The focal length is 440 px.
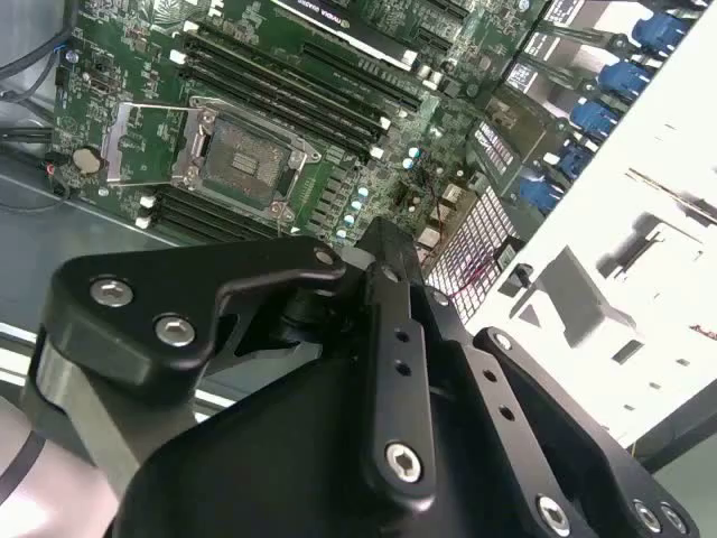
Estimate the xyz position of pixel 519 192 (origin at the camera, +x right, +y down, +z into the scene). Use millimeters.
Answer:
(85, -39, 232)

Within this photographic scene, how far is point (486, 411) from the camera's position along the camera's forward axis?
80 mm

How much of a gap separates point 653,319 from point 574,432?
1.392ft

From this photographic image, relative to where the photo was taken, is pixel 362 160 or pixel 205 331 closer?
pixel 205 331

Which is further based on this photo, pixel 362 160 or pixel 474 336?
pixel 362 160

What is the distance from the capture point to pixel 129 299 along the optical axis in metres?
0.072

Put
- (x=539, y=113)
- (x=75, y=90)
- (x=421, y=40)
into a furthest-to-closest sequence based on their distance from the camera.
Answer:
(x=75, y=90)
(x=421, y=40)
(x=539, y=113)

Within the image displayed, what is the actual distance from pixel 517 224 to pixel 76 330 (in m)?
0.228

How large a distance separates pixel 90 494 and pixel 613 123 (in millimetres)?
491

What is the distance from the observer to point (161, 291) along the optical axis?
0.252 feet

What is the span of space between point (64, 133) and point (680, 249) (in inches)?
20.00

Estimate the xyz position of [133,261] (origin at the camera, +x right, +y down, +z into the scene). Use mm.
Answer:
(-40, -1, 80)

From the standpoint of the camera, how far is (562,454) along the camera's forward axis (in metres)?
0.094

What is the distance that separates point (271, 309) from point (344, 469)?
0.046 meters

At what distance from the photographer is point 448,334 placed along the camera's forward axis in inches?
4.25

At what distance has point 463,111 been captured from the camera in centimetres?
32.0

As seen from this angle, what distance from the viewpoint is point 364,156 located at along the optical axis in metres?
0.328

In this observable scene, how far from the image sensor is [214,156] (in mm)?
340

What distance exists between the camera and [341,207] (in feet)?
1.189

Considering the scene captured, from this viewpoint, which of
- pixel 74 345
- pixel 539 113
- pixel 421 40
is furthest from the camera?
pixel 421 40

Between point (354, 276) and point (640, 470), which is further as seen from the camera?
point (354, 276)

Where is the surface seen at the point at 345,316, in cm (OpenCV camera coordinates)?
(-0.3, 1.3, 11.3)

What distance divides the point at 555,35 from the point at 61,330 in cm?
29.2
